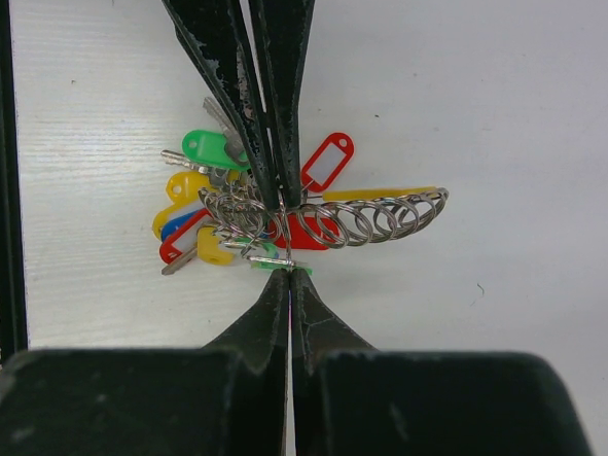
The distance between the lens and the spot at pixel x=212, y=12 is 3.7 inches.
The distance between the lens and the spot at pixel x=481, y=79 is 12.4 inches.
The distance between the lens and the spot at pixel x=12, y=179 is 9.2 inches.
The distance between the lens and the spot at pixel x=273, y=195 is 5.4 inches.
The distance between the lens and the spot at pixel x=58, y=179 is 9.4 inches.
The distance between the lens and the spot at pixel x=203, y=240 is 9.3 inches.
